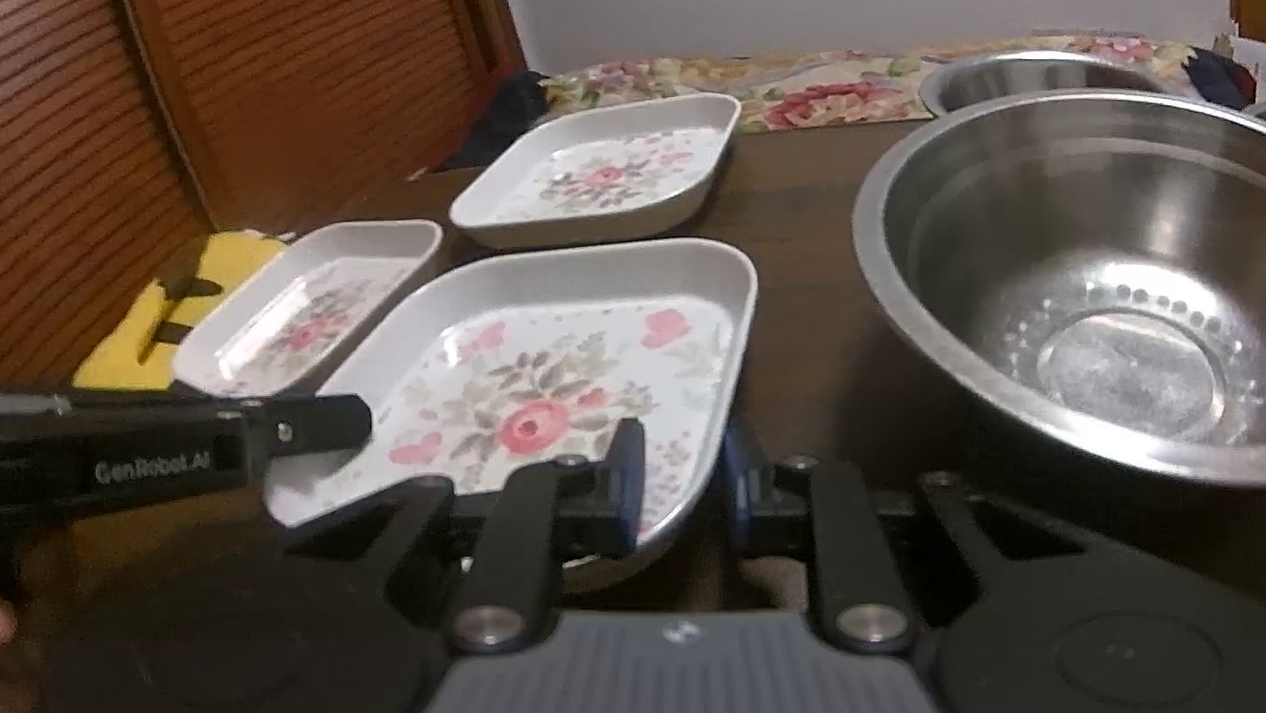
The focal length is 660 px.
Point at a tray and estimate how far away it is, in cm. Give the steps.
Location: (614, 172)
Edge pixels: (455, 199), (720, 157)
Size in pixels = sqrt((720 - 455)**2 + (199 - 157)**2) = 268 px
Physical size ~ 14.6 cm
Distance from the camera = focal length * physical size / size in pixels = 660 * 14.6 / 268 = 36.0 cm
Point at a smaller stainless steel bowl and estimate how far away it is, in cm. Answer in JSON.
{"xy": [956, 85], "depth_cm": 30.5}
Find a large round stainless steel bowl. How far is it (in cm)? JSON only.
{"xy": [1158, 280], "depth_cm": 18.6}
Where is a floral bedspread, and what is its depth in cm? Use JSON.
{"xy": [820, 89], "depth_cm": 117.8}
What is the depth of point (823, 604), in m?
0.06
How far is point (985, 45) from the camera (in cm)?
118.8
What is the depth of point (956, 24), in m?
1.81
